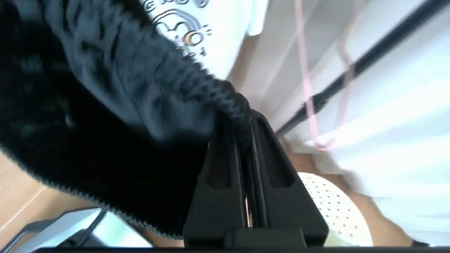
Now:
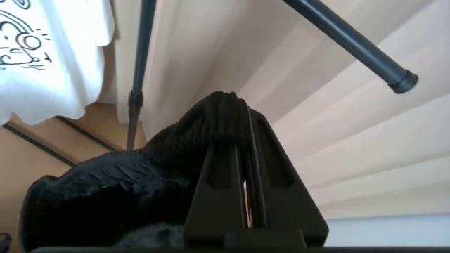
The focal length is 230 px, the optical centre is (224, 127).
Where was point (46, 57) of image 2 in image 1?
[201, 52]
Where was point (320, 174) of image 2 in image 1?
out of view
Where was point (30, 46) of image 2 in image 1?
[192, 43]
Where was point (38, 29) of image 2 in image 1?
[205, 25]
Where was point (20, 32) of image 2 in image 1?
[189, 30]
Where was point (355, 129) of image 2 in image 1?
out of view
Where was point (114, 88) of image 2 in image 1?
[240, 77]
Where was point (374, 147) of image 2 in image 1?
out of view
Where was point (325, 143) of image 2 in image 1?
out of view
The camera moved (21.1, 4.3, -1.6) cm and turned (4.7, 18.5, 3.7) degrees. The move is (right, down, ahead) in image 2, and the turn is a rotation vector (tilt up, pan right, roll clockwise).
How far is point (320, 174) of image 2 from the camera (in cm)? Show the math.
In image 1: out of view, so can't triangulate
Depth by eye ≈ 90.0 cm
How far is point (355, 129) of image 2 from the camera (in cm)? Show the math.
In image 1: out of view, so can't triangulate
Depth by eye ≈ 64.3 cm
